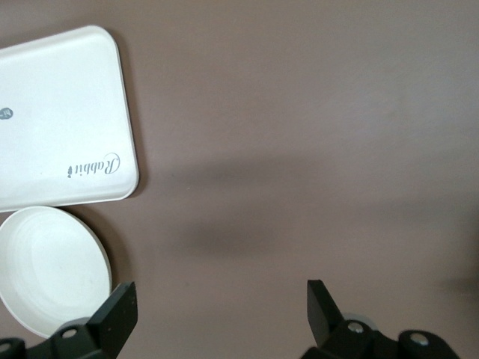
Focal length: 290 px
Is the plate at pixel column 55, row 273 to the gripper's left or to its right? Answer: Left
How far is it, along the gripper's heading, from the fingertips to the plate at pixel column 55, row 273? Answer: 25.7 cm
